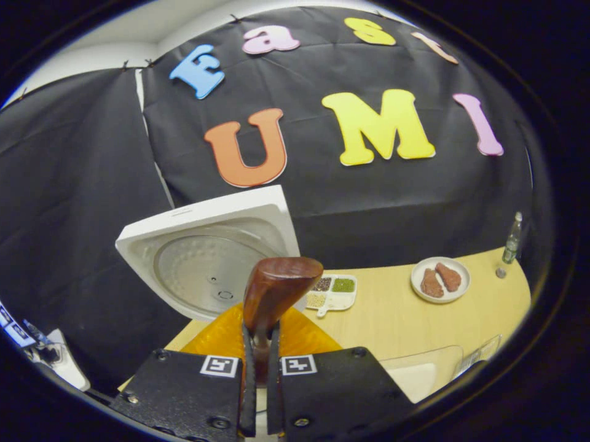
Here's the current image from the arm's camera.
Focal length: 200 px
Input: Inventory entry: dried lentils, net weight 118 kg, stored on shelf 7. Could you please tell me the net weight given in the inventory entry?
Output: The net weight given is 118 kg.
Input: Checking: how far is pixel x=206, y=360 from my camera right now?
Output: 55 millimetres.
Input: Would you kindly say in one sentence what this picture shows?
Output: It shows a wide-angle view from a gripper holding a reddish-brown object near a table with a few food-like items, with colourful letters on a black backdrop.
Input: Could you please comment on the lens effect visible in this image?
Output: The image has strong fisheye distortion, with dark, rounded edges around the view.
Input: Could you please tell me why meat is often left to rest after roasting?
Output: Resting lets the juices settle back through the meat, so less is lost when it is cut.
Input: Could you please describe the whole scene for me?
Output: A gripper with black jaws and square printed markers is holding a glossy reddish-brown object in front of a light wooden table. On the table are a white plate with two brown pieces of what looks like food, a white tray with several compartments, and a clear bottle, while a white appliance-like object with an open lid stands to the left. Black cloth hangs behind it all, decorated with colourful letters.
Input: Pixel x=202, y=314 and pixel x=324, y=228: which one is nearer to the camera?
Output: Pixel x=202, y=314.
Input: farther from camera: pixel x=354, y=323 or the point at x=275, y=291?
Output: Pixel x=354, y=323.
